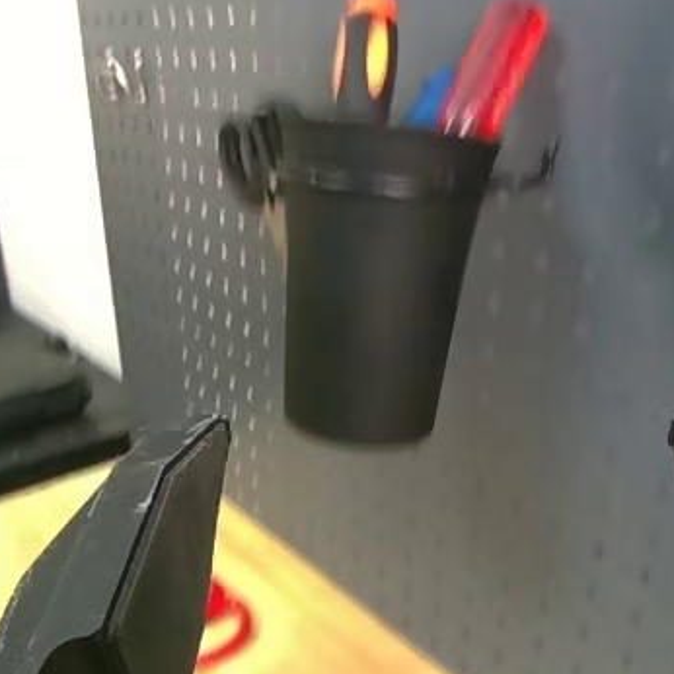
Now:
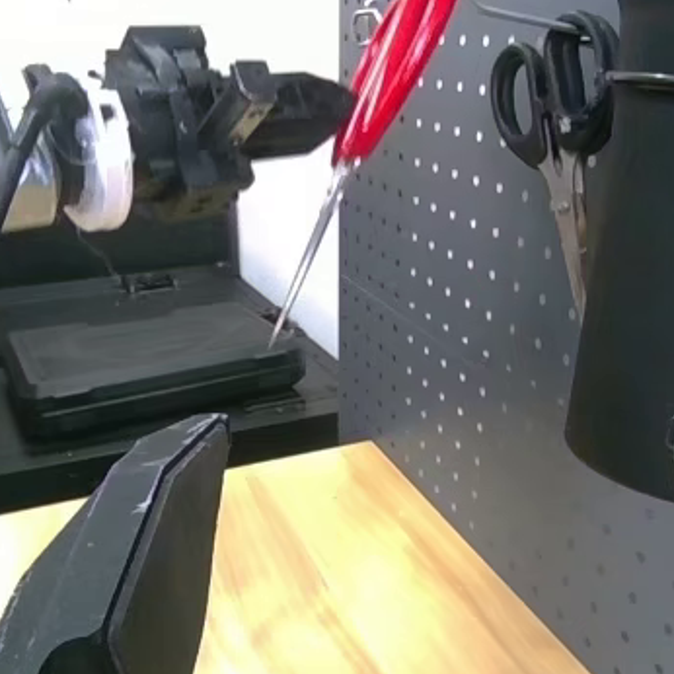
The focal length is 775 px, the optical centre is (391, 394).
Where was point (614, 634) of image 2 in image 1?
[371, 572]
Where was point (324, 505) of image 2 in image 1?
hidden
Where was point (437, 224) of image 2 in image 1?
[194, 257]
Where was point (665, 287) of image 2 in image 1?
[329, 311]
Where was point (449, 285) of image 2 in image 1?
[210, 307]
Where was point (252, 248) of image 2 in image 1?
[19, 277]
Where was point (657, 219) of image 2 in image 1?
[318, 268]
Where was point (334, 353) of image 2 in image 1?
[116, 375]
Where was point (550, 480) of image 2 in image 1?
[310, 460]
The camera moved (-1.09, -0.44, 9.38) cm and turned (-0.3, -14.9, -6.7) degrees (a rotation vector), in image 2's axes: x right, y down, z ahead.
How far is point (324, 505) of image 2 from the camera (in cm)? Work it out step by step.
Match in image 1: hidden, so can't triangulate
Estimated depth: about 55.0 cm
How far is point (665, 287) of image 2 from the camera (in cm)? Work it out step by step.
Match in image 1: (329, 311)
Lens distortion: small
With the camera's turn undone = (329, 311) rotated by (0.3, 14.9, 6.7) degrees = (542, 311)
Shift in x = 542 - 665 = -123 px
Pixels from centre = 542 - 391 = 151 px
Depth = (focal length * move right - pixels from centre * move ahead) / shift = (775 * (-1.09) - 151 * 9.38) / (-123) = (-844.75 - 1416.38) / (-123) = -2261.13 / (-123) = 18.4 cm
